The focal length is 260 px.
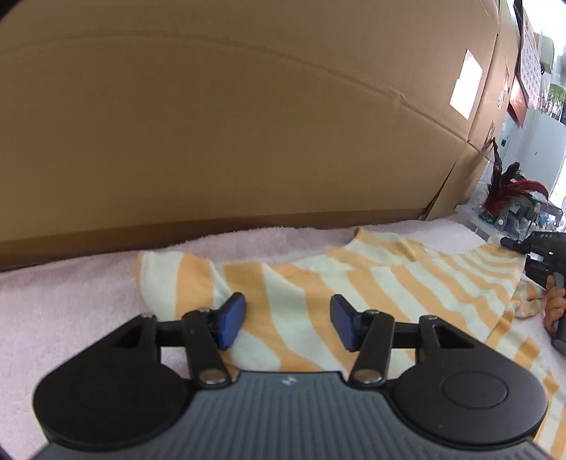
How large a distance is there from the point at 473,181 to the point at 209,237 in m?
0.606

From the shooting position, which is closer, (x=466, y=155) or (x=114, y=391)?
(x=114, y=391)

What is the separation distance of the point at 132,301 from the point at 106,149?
0.100 meters

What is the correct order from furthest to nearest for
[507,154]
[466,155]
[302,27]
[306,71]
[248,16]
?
1. [507,154]
2. [466,155]
3. [306,71]
4. [302,27]
5. [248,16]

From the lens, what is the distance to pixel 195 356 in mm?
71

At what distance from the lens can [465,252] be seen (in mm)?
326

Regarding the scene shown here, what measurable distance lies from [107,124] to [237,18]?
0.105 meters

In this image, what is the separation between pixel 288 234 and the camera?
0.257 meters

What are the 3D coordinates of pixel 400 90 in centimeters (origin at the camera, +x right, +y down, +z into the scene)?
(11.0, -14.6, 22.1)

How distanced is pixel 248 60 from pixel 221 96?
1.20 inches

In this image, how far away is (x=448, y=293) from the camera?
8.45 inches

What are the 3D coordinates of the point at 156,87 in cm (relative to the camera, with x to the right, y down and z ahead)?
(-8.2, -9.0, 12.7)

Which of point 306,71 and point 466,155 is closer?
point 306,71

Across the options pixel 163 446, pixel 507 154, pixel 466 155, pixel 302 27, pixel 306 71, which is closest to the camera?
pixel 163 446

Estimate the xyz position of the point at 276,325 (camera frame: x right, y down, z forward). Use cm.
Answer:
(-0.8, 5.3, 15.1)

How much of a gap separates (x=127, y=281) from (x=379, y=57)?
10.67 inches

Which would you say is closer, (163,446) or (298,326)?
(163,446)

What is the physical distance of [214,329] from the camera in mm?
100

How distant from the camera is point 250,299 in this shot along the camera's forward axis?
16.1 centimetres

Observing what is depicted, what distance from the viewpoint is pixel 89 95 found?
105mm

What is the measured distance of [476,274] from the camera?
0.840ft

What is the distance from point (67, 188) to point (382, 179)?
31.3 cm

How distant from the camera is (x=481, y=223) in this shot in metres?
0.480
